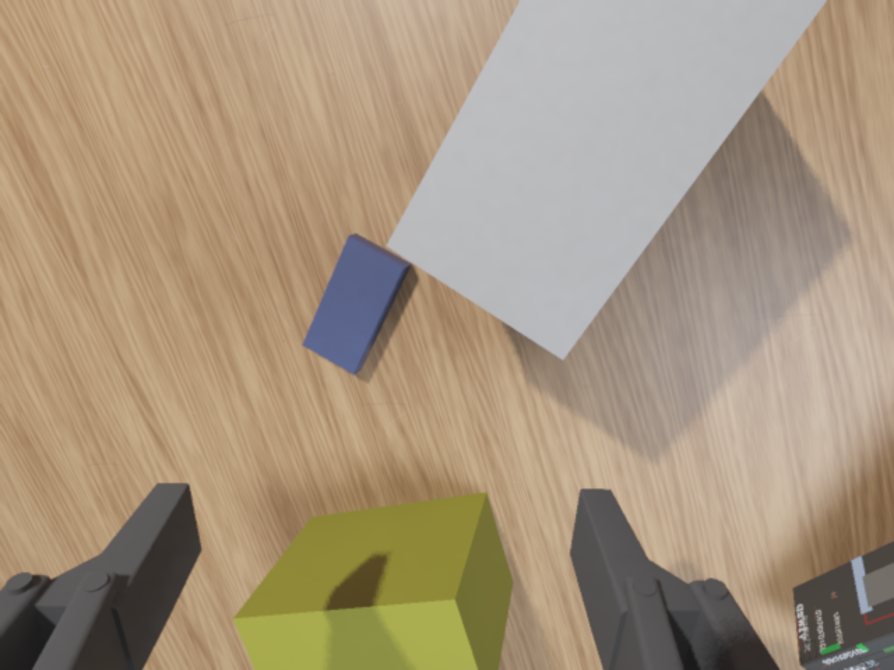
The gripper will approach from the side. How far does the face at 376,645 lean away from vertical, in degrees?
90 degrees
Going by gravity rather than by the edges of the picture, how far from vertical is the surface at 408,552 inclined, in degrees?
0 degrees
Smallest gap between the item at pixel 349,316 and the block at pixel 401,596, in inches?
2.8 inches
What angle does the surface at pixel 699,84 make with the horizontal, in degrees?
0 degrees
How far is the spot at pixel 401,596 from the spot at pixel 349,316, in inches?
4.4 inches
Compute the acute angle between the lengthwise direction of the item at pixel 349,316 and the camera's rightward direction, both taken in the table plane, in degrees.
63 degrees
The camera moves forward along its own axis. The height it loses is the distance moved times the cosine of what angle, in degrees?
21 degrees
